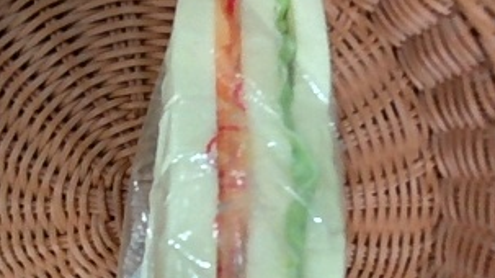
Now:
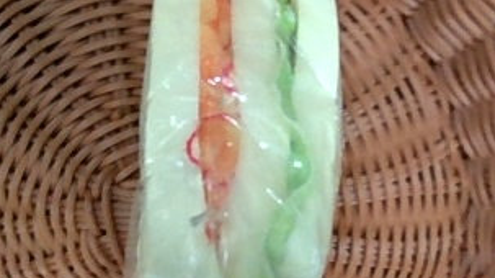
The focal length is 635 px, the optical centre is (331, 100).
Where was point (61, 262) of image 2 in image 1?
[72, 241]
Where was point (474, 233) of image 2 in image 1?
[442, 244]
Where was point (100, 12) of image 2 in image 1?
[124, 23]
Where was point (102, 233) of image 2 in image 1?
[110, 218]
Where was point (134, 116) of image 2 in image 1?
[147, 118]
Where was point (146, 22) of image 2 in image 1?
[165, 35]
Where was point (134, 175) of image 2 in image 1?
[144, 170]
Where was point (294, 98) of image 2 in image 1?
[294, 113]
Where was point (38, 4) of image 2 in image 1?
[69, 11]
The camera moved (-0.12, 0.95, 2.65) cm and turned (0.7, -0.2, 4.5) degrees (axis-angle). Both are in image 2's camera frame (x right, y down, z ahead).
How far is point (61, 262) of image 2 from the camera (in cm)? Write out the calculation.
Match in image 1: (72, 241)
Lens distortion: small
Corrected for the turn = (72, 241) rotated by (-0.7, 0.2, -4.5) degrees = (86, 269)
Parallax in x = 86 - 61 = 25 px
Pixels from centre = 86 - 331 = -245 px
Depth = (focal length * move right - pixels from centre * move ahead) / parallax = (635 * (-0.12) - (-245) * 2.65) / 25 = (-76.2 - (-649.25)) / 25 = 573.05 / 25 = 22.9 cm
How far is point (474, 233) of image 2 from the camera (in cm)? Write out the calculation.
Match in image 1: (442, 244)
Lens distortion: small
Corrected for the turn = (442, 244) rotated by (-0.7, 0.2, -4.5) degrees = (456, 243)
Parallax in x = 456 - 474 = -18 px
Pixels from centre = 456 - 331 = 125 px
Depth = (focal length * move right - pixels from centre * move ahead) / parallax = (635 * (-0.12) - 125 * 2.65) / (-18) = (-76.2 - 331.25) / (-18) = -407.45 / (-18) = 22.6 cm
